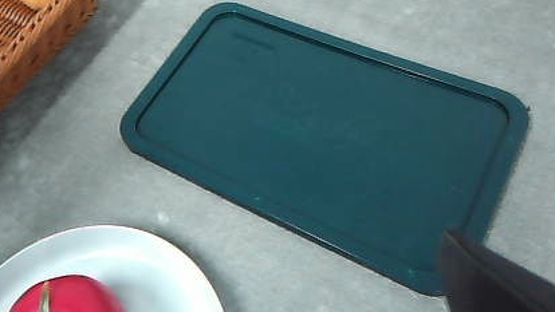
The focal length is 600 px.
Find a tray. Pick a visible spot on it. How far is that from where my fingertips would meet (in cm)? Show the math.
Where the fingertips would meet: at (220, 251), depth ≈ 12.3 cm
Tray: at (370, 151), depth ≈ 42.9 cm
Ahead = object depth - fingertip depth = 42.9 - 12.3 = 30.6 cm
Right of the fingertips ≈ 10.9 cm
Down from the fingertips ≈ 0.3 cm
Total distance = √(ahead² + right² + down²) = √(30.6² + 10.9² + 0.3²) = 32.5 cm
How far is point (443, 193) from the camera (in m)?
0.40
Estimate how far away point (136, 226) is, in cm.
42.8
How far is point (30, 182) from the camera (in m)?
0.46
